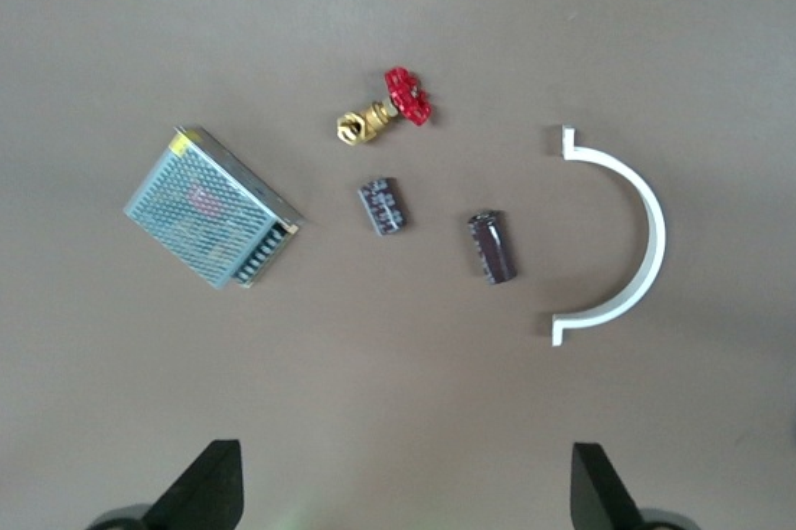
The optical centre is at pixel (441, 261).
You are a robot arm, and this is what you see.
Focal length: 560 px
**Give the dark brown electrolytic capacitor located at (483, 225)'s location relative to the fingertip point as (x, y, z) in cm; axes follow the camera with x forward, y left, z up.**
33.1, -4.8, 9.4

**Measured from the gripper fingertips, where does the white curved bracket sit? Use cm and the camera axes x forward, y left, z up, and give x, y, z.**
34.3, -16.1, 1.6

